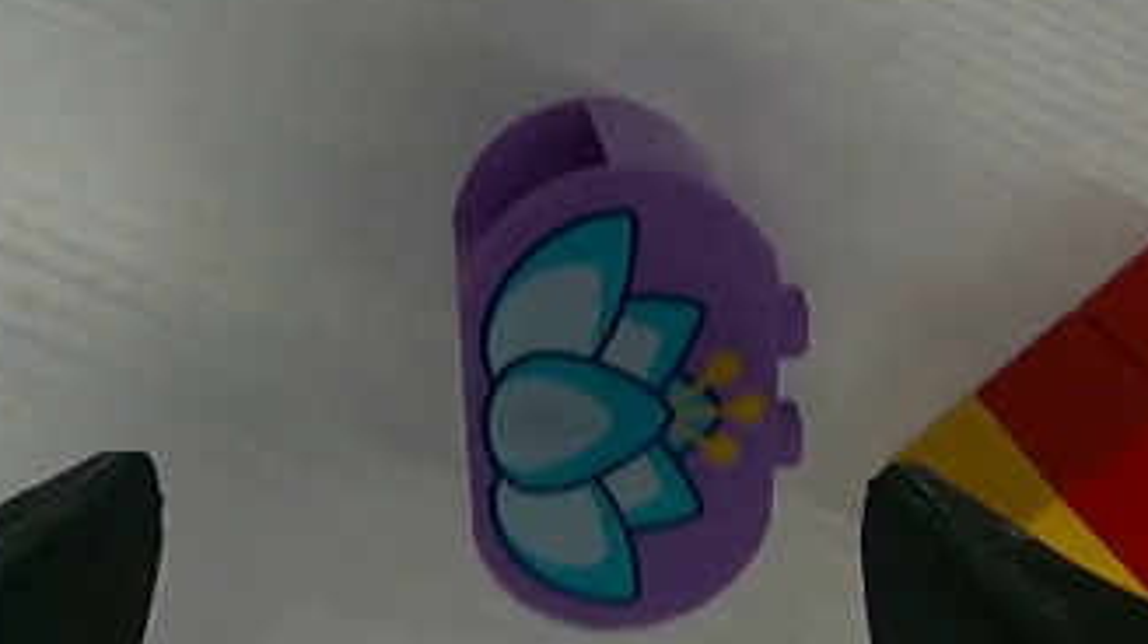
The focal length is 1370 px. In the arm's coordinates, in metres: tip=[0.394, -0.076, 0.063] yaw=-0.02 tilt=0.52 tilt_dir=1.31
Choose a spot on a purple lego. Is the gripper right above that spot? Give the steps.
Purple lego: at (638, 320)
Going straight down, the gripper lands at: (485, 428)
Offset right in the picture ≈ 0.018 m
Offset up in the picture ≈ 0.014 m
Picture right, in the arm's axes = (cos(yaw), sin(yaw)) = (cos(-0.02), sin(-0.02)) = (1.000, -0.020)
Picture up, in the arm's axes = (-sin(yaw), cos(yaw)) = (0.020, 1.000)
Move = offset right × picture right + offset up × picture up = 0.018 × (1.000, -0.020) + 0.014 × (0.020, 1.000) = (0.018, 0.014) m
New position = tip + move = (0.394, -0.076) + (0.018, 0.014) = (0.412, -0.062) m
Distance to move = √(0.018² + 0.014²) = 0.023 m
Lined up (within 0.02 m)? 0.023 ≥ 0.02, so no
